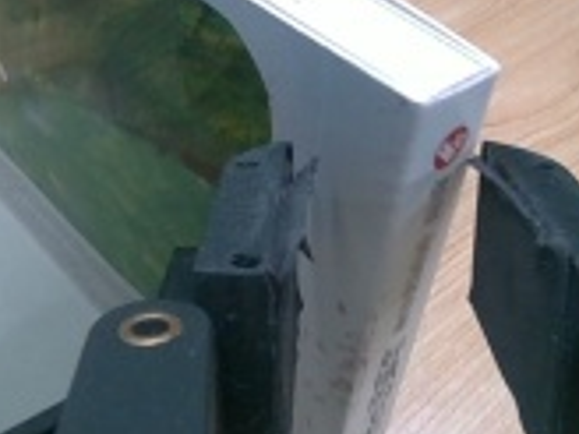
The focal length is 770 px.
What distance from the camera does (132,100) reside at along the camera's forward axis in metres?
0.148

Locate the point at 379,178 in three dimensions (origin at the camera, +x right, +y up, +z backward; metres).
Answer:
(0.011, 0.005, -0.092)

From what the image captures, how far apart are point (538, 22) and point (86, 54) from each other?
0.892 feet

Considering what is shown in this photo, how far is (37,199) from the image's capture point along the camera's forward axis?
22.0 cm

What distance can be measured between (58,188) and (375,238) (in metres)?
0.129

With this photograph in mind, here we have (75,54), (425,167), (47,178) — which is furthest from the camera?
(47,178)

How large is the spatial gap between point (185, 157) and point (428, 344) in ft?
0.373

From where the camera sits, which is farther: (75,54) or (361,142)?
(75,54)

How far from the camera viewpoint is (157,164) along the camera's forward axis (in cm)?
15.6

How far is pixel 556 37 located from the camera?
358mm

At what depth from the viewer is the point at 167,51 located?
12.2 centimetres

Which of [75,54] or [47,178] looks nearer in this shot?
[75,54]

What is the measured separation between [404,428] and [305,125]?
0.130 metres

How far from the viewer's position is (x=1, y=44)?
0.188m

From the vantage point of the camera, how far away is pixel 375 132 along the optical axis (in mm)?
89

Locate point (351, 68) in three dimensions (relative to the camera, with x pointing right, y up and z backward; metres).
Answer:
(0.007, 0.017, -0.087)

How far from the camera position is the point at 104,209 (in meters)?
0.188

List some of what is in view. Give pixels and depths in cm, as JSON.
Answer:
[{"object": "white book", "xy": [90, 44], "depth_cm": 15.2}]
